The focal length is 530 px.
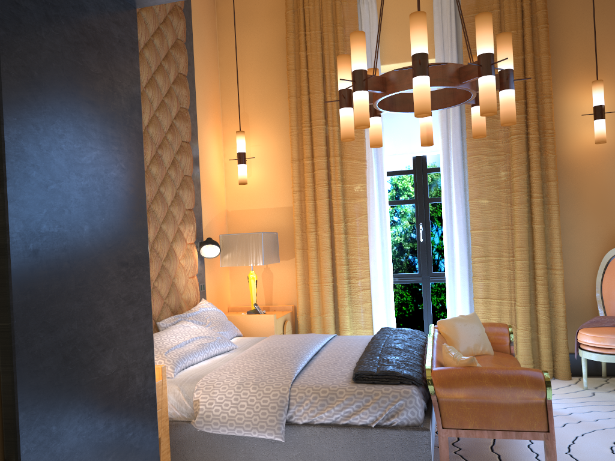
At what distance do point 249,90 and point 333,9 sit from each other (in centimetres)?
115

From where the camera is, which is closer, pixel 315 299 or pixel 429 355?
pixel 429 355

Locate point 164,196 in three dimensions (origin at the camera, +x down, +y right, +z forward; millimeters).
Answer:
(-357, -1132, 4207)

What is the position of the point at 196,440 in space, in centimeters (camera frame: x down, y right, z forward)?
(112, -63, 300)

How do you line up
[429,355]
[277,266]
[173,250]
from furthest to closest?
[277,266]
[173,250]
[429,355]

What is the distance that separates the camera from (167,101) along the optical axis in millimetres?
4313

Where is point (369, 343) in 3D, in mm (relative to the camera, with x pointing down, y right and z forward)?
(705, 428, 3700)

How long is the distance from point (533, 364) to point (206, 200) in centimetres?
335

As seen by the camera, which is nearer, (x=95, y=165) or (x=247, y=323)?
(x=95, y=165)

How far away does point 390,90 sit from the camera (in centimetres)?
305

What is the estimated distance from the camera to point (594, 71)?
473 cm

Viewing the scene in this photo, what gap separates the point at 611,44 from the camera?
470 centimetres

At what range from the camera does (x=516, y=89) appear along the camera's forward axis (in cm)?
468

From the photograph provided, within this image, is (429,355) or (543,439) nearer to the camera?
(543,439)

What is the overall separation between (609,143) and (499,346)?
83.8 inches

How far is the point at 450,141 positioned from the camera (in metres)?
4.94

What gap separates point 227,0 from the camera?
5564 millimetres

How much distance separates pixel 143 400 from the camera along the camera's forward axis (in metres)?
1.66

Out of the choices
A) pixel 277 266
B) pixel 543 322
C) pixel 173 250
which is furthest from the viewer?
pixel 277 266

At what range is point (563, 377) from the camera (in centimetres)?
461

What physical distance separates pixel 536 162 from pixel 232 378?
10.7ft

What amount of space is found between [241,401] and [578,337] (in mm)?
2939

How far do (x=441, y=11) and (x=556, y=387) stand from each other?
3489mm
